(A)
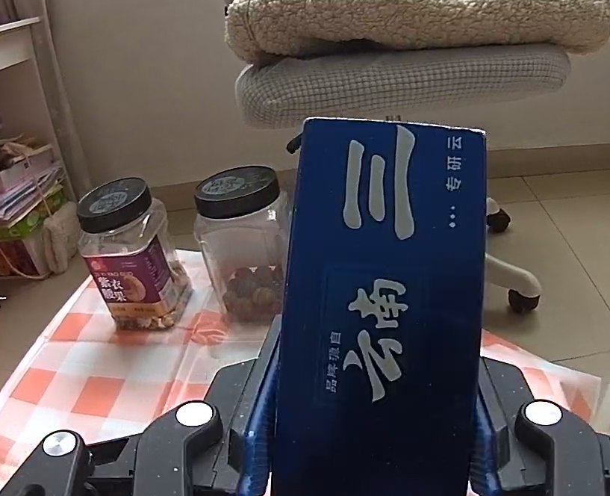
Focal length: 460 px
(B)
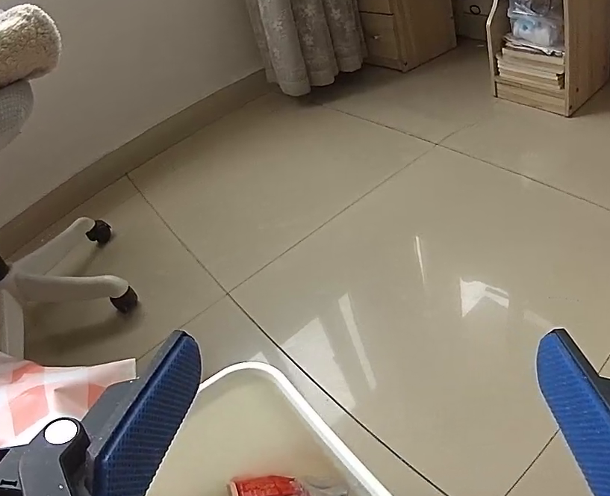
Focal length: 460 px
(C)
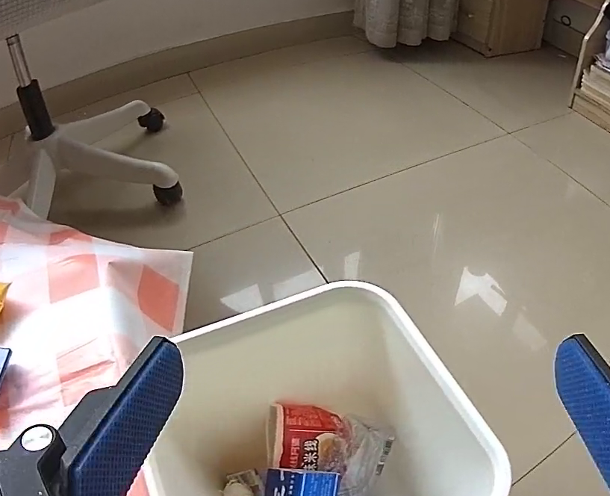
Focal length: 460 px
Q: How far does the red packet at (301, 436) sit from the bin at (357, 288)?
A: Approximately 17.6 cm
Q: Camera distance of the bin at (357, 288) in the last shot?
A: Approximately 37.2 cm
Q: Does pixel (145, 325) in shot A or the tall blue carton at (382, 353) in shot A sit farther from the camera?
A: Pixel (145, 325) in shot A
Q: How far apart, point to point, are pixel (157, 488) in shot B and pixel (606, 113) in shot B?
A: Approximately 120.0 cm
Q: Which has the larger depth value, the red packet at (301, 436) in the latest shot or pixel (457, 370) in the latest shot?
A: Pixel (457, 370) in the latest shot
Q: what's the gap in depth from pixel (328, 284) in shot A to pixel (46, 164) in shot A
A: Approximately 119.0 cm
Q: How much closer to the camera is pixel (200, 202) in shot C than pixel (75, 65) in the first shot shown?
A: 38.5 cm
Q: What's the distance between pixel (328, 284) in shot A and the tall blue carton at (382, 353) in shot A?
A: Approximately 1.7 cm
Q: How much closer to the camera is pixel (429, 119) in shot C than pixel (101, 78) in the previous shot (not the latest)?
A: 18.1 cm
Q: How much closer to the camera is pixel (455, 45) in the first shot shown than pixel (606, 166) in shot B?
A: 29.8 cm
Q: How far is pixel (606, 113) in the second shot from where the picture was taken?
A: Approximately 94.3 cm
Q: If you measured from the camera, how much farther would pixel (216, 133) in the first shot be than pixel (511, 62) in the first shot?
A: Approximately 85.7 cm
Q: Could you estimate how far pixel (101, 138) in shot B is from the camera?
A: Approximately 131.9 cm
